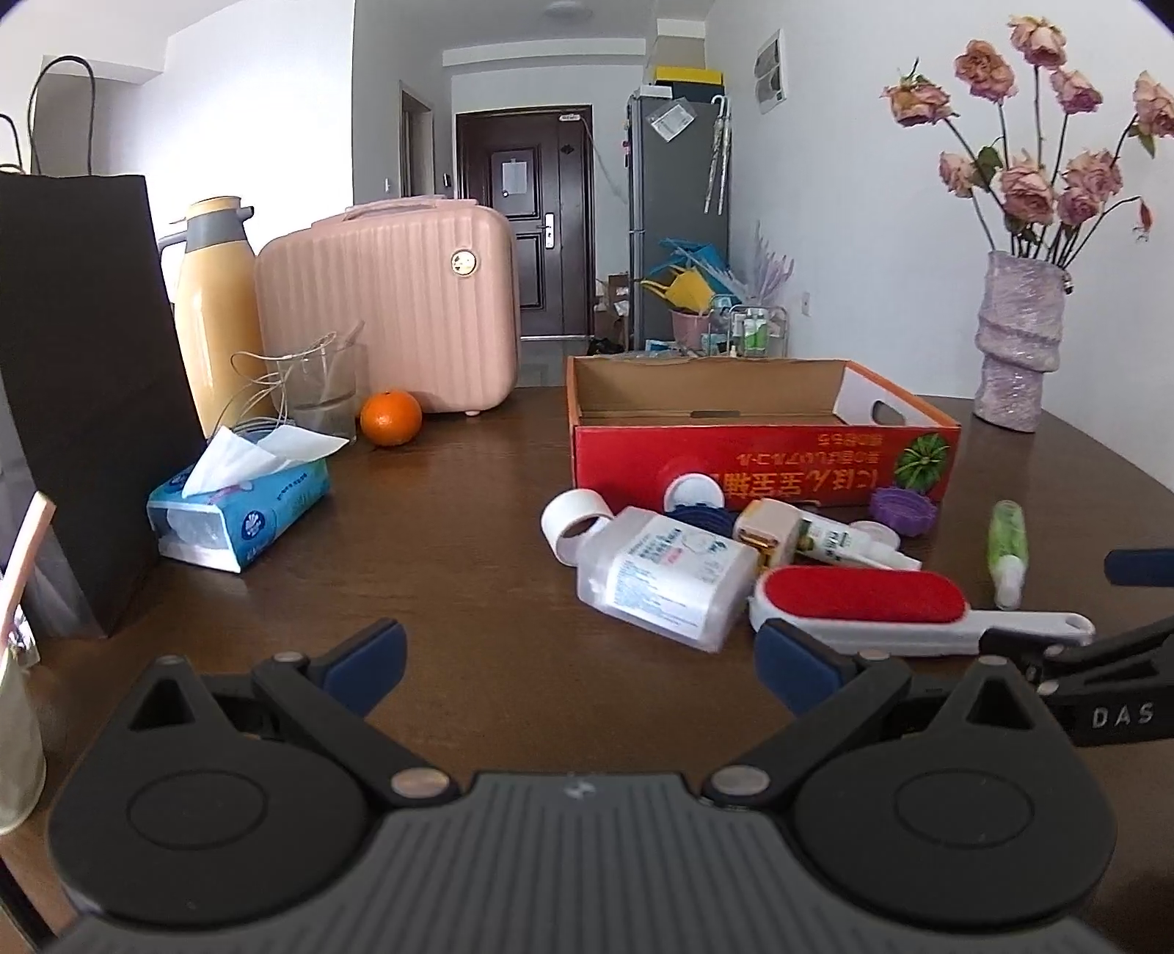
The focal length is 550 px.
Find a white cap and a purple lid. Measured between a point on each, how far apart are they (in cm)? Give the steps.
White cap: at (693, 492), depth ≈ 38.5 cm
Purple lid: at (905, 510), depth ≈ 36.6 cm
Difference in the image plane ≈ 16.6 cm
Depth difference = 38.5 - 36.6 = 1.9 cm
Distance = √(difference in the image plane² + depth difference²) = √(16.6² + 1.9²) = 16.7 cm
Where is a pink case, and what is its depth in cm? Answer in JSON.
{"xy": [397, 301], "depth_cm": 54.9}
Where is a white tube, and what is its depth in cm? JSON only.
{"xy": [844, 547], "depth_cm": 32.3}
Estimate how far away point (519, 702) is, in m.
0.251
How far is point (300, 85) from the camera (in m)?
2.032
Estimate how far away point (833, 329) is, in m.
1.677
